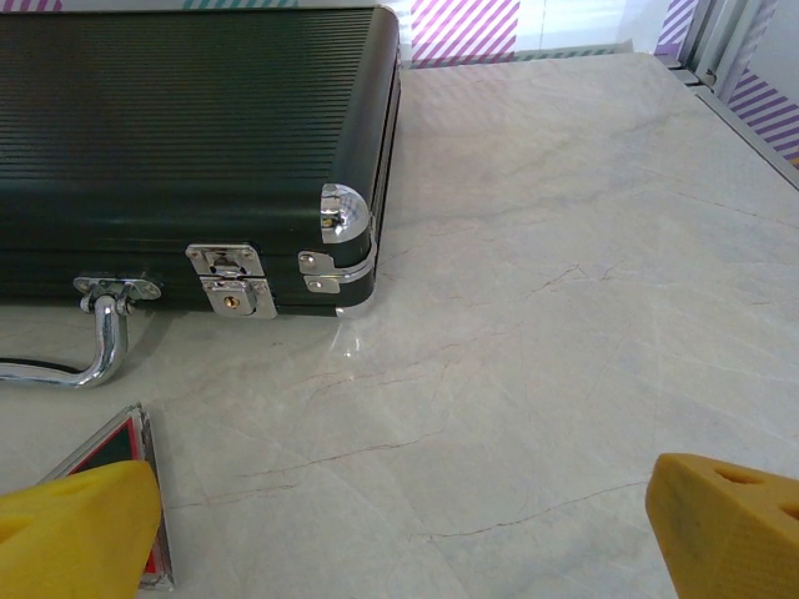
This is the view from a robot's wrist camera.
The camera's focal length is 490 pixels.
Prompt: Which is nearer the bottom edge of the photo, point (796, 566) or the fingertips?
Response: Point (796, 566)

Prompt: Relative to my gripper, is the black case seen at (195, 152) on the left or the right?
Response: Left

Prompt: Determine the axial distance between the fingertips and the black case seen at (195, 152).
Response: Approximately 5.2 inches

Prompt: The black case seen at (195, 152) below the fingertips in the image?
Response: No

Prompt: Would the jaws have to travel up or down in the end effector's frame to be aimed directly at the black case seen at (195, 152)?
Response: Up

